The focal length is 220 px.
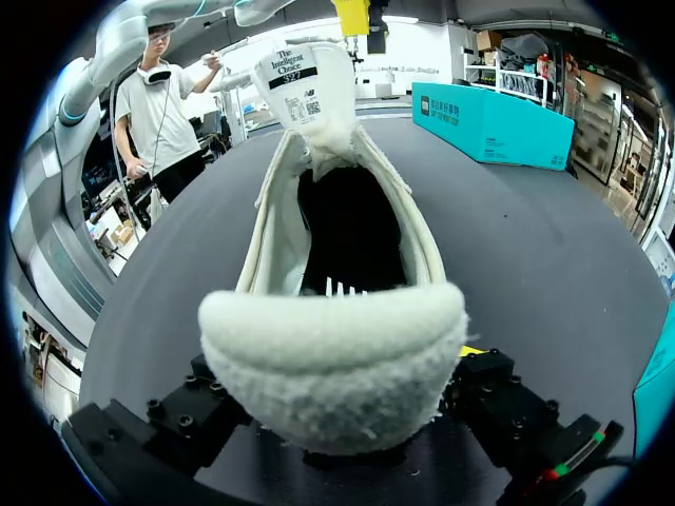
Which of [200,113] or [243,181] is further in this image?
[200,113]

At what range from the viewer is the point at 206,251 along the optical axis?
224mm

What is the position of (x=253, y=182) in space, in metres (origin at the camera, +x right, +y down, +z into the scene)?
(-0.178, -0.135, 0.347)

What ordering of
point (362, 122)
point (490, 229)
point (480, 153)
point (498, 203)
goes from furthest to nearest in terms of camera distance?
1. point (362, 122)
2. point (480, 153)
3. point (498, 203)
4. point (490, 229)

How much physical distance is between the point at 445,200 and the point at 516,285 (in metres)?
0.133

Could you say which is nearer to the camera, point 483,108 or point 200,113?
point 483,108

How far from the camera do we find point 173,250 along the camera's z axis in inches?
9.36

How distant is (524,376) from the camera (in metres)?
0.097

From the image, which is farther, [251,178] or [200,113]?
[200,113]

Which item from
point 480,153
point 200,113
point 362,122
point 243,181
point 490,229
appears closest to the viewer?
point 490,229

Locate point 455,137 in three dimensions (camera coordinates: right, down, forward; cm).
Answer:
(20.9, -25.3, 37.6)

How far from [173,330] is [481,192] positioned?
1.269 ft

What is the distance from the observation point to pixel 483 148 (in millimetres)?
305

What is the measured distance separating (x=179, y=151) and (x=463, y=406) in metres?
1.367

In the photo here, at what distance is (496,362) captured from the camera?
0.205ft

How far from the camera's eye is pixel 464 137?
343mm

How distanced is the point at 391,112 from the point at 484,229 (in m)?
1.081

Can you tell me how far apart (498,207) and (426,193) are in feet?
0.310

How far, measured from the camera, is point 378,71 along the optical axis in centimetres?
261.3

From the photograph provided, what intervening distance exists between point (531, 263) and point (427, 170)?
0.209 m

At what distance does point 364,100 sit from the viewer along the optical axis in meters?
1.322

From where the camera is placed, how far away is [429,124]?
473 millimetres

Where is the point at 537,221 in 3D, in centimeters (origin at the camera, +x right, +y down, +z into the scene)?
(22.5, -4.6, 20.1)
